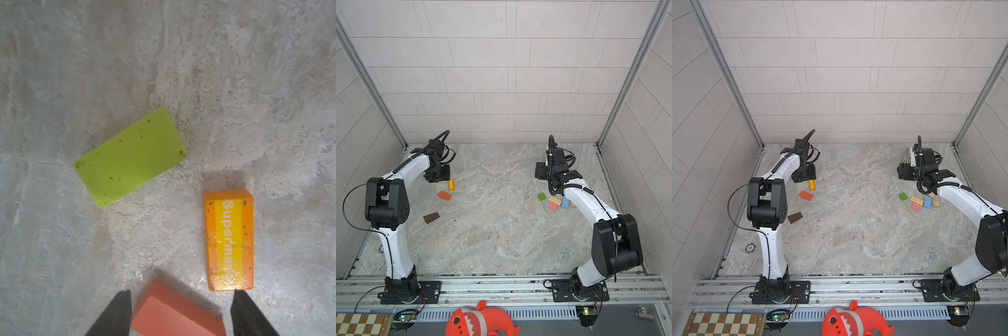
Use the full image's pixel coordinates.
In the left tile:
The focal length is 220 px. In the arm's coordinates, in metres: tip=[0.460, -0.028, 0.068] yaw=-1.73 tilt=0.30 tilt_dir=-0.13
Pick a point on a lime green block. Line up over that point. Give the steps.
Lime green block: at (131, 157)
Spot straight below the gripper: (181, 238)
Error right in the picture ~ -0.029 m
Error up in the picture ~ 0.052 m
Picture right, in the arm's axes = (cos(yaw), sin(yaw)) = (cos(-1.73), sin(-1.73)) = (-0.159, -0.987)
Picture up, in the arm's axes = (-sin(yaw), cos(yaw)) = (0.987, -0.159)
Move = error right * picture right + error up * picture up = -0.029 * (-0.159, -0.987) + 0.052 * (0.987, -0.159) = (0.056, 0.020) m
New position = tip + move = (0.460, -0.028) + (0.056, 0.020) = (0.516, -0.008) m
Length of the move = sqrt(0.056**2 + 0.020**2) = 0.059 m
Lined up before the move (within 0.02 m)? 0.059 >= 0.02, so no
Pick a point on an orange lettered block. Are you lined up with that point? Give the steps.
Orange lettered block: at (229, 239)
Spot straight below the gripper: (181, 238)
Error right in the picture ~ 0.029 m
Error up in the picture ~ 0.006 m
Picture right, in the arm's axes = (cos(yaw), sin(yaw)) = (cos(-1.73), sin(-1.73)) = (-0.159, -0.987)
Picture up, in the arm's axes = (-sin(yaw), cos(yaw)) = (0.987, -0.159)
Move = error right * picture right + error up * picture up = 0.029 * (-0.159, -0.987) + 0.006 * (0.987, -0.159) = (0.001, -0.030) m
New position = tip + move = (0.460, -0.028) + (0.001, -0.030) = (0.461, -0.058) m
Length of the move = sqrt(0.001**2 + (-0.030)**2) = 0.030 m
Lined up (within 0.02 m)? 0.030 >= 0.02, so no
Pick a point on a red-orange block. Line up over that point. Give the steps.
Red-orange block: at (178, 324)
Spot straight below the gripper: (181, 238)
Error right in the picture ~ -0.002 m
Error up in the picture ~ -0.051 m
Picture right, in the arm's axes = (cos(yaw), sin(yaw)) = (cos(-1.73), sin(-1.73)) = (-0.159, -0.987)
Picture up, in the arm's axes = (-sin(yaw), cos(yaw)) = (0.987, -0.159)
Move = error right * picture right + error up * picture up = -0.002 * (-0.159, -0.987) + (-0.051) * (0.987, -0.159) = (-0.050, 0.010) m
New position = tip + move = (0.460, -0.028) + (-0.050, 0.010) = (0.410, -0.018) m
Length of the move = sqrt((-0.050)**2 + 0.010**2) = 0.051 m
Lined up before the move (within 0.02 m)? 0.051 >= 0.02, so no
